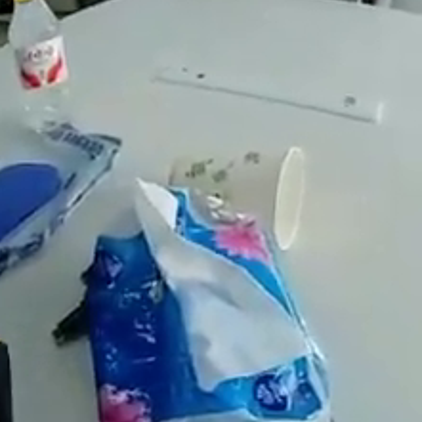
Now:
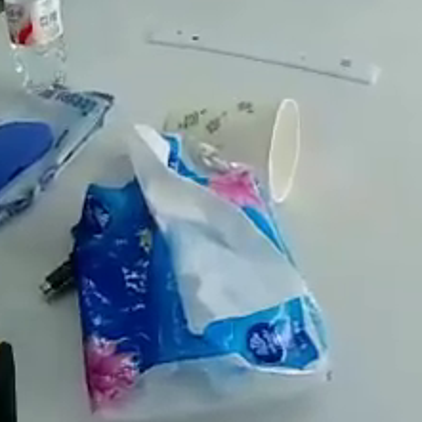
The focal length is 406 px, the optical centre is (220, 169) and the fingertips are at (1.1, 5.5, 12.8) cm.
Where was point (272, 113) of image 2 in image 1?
[278, 163]
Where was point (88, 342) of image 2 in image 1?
[102, 391]
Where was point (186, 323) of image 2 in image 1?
[196, 380]
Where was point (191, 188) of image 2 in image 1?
[200, 253]
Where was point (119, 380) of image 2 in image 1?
out of view
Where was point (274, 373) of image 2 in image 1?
out of view
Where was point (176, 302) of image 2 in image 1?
[186, 360]
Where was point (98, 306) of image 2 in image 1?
[110, 356]
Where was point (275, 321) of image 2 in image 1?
[281, 373]
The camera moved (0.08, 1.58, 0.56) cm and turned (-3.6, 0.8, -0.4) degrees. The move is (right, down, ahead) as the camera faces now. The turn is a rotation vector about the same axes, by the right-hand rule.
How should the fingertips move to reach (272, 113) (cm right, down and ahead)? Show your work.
Same point in image 1: (278, 163)
Lens distortion: small
Without the rotation = (278, 163) rotated by (3.6, -0.8, 0.4) degrees = (273, 138)
Disparity in y = 138 - 113 = 25 px
Pixels from centre = 138 - 169 = -31 px
Depth = (focal length * move down - pixels from centre * move ahead) / disparity = (406 * 1.58 - (-31) * 0.56) / 25 = (641.48 - (-17.36)) / 25 = 658.84 / 25 = 26.4 cm
Right of the camera = (x - centre x) * depth / focal length = (272 - 220) * 26.4 / 406 = 3.4 cm
Down from the camera = (y - centre y) * depth / focal length = (113 - 169) * 26.4 / 406 = -3.6 cm
From the fingertips = (right, down, depth) - fingertips = (3.4, -3.6, 26.4) - (1.1, 5.5, 12.8) = (2.3, -9.1, 13.6) cm
Between the fingers? no
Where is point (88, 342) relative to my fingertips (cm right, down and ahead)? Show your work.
Same point in image 1: (102, 391)
Lens distortion: too large to triangulate
Depth ≈ 16.7 cm
Right of the camera ≈ -6.1 cm
Down from the camera ≈ 7.9 cm
From the fingertips = (right, down, depth) - fingertips = (-6.1, 7.9, 16.7) - (1.1, 5.5, 12.8) = (-7.2, 2.4, 3.9) cm
Between the fingers? no
